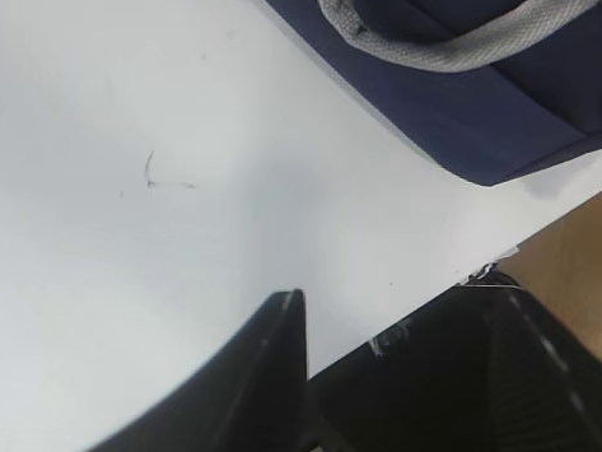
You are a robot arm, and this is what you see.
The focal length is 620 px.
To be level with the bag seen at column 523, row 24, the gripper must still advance 14.2 centimeters.
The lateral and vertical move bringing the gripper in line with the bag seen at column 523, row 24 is 4.7 centimeters to the right and 4.2 centimeters up.
